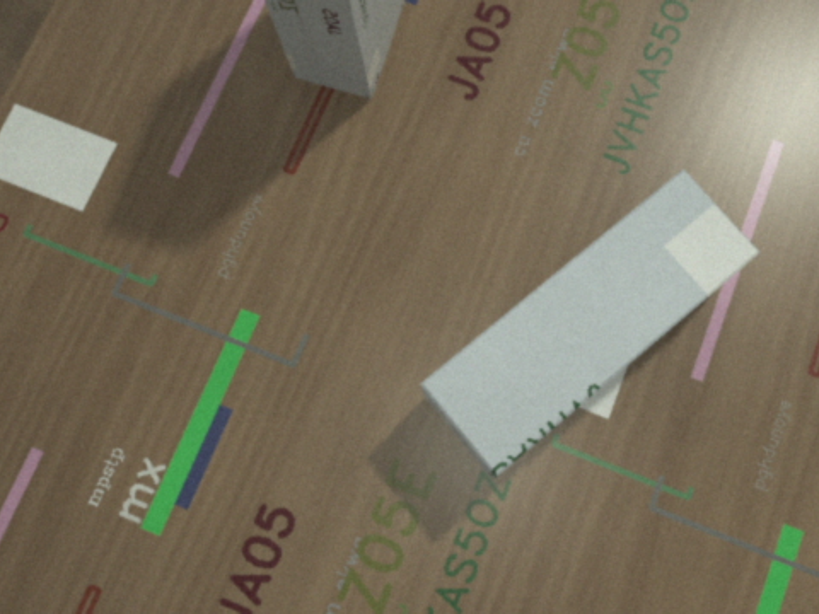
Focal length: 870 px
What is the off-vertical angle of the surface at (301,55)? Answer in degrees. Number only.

0

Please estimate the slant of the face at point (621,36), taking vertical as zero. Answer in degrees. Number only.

90

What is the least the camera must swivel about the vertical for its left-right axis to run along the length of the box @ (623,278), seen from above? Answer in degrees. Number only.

39

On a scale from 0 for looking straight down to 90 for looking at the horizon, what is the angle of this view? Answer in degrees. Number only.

12

